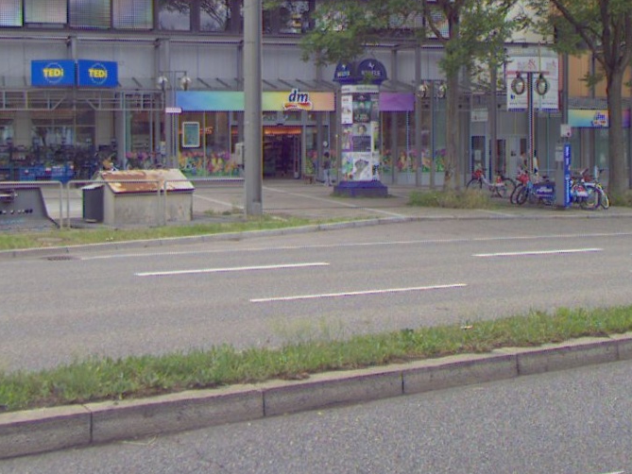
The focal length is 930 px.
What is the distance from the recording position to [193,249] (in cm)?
1538

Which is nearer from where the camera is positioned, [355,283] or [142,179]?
[355,283]

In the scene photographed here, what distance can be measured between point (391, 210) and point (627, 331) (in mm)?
15394

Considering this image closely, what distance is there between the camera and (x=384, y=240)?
17671 mm

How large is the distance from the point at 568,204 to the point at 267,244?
12975 millimetres

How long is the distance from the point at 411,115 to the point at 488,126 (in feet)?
11.3

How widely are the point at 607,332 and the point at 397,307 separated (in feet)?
8.21

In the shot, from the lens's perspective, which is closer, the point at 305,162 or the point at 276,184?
the point at 276,184

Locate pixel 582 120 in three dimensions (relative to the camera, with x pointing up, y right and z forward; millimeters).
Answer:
(5244, 12370, 43789)

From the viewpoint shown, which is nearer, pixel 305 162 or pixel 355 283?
pixel 355 283

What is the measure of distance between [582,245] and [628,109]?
88.6ft

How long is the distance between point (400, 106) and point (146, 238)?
24.1m

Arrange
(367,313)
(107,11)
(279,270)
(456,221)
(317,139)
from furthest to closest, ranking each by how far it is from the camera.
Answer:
(317,139)
(107,11)
(456,221)
(279,270)
(367,313)

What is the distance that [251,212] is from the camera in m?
20.5

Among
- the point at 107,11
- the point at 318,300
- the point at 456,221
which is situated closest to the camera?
the point at 318,300

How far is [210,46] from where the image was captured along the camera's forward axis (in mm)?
36356

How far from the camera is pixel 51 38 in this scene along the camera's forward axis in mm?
34164

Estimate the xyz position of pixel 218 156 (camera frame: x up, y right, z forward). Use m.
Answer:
(3.09, -3.88, 36.93)

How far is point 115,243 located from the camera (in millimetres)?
16245

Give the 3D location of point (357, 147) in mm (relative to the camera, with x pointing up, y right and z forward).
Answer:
(2690, 1307, 29125)

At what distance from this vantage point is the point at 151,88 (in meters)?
35.4

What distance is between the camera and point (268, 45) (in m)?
37.1

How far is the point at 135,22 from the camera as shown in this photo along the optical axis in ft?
117
